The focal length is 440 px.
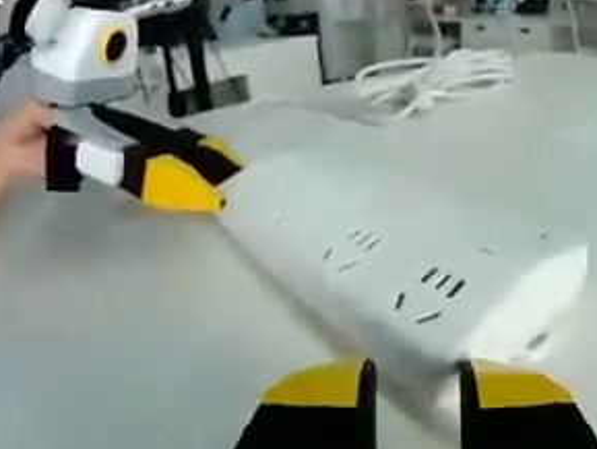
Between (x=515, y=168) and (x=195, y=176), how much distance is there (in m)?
0.220

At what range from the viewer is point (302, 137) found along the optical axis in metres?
0.439

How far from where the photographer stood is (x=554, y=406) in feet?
0.247

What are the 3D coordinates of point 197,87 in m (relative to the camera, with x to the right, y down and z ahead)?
(-0.232, -0.286, 0.912)

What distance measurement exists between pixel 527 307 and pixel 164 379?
143mm

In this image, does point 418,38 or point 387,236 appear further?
point 418,38

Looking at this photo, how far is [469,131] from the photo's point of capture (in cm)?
37.6

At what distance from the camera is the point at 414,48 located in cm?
330.5

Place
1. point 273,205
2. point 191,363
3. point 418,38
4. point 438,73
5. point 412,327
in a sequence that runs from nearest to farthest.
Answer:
point 412,327 → point 191,363 → point 273,205 → point 438,73 → point 418,38

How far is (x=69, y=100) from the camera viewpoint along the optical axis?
26.1cm

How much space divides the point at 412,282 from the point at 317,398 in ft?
0.233

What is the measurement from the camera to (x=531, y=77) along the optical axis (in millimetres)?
579

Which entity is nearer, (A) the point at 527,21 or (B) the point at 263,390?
(B) the point at 263,390

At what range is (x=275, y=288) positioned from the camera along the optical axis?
0.215m

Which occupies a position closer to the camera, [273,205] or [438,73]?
[273,205]

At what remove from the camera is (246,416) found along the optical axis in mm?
147

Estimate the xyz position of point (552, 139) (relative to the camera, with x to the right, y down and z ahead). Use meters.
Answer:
(0.215, -0.071, 0.324)

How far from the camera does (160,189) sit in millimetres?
259

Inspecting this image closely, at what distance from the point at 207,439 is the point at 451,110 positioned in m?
0.420

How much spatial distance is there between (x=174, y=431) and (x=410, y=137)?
1.069ft

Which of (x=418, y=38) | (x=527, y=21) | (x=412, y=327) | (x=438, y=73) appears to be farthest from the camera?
(x=418, y=38)

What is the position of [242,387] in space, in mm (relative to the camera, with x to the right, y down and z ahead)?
(-24, 62, 160)

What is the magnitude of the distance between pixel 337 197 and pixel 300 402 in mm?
144
